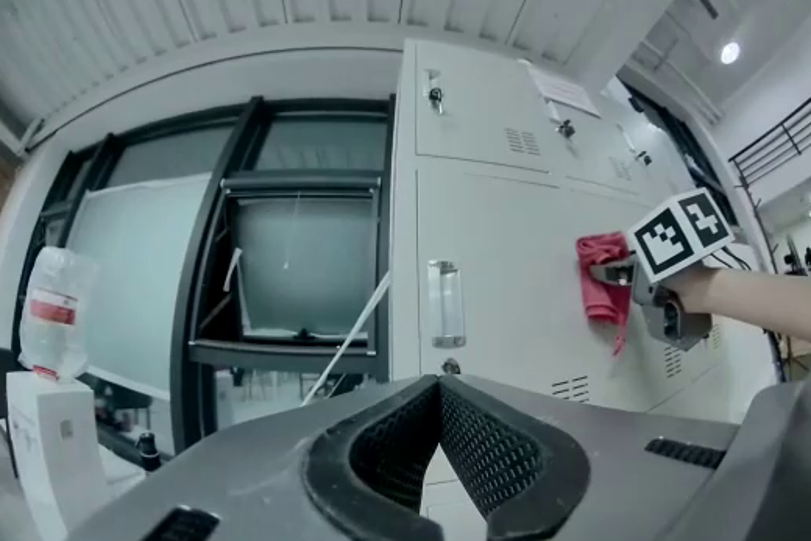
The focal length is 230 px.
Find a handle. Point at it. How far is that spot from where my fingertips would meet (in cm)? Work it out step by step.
Where the fingertips would meet: at (448, 367), depth ≈ 11.0 cm
Handle: at (442, 275), depth ≈ 29.5 cm
Ahead = object depth − fingertip depth = 29.5 − 11.0 = 18.5 cm
Right of the fingertips ≈ 0.5 cm
Down from the fingertips ≈ -3.4 cm
Straight-line distance = √(ahead² + right² + down²) = √(18.5² + 0.5² + (-3.4)²) = 18.8 cm
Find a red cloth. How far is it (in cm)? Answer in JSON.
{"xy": [607, 301], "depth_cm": 29.0}
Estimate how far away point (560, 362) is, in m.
0.285
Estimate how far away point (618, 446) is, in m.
0.045
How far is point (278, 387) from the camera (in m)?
1.003
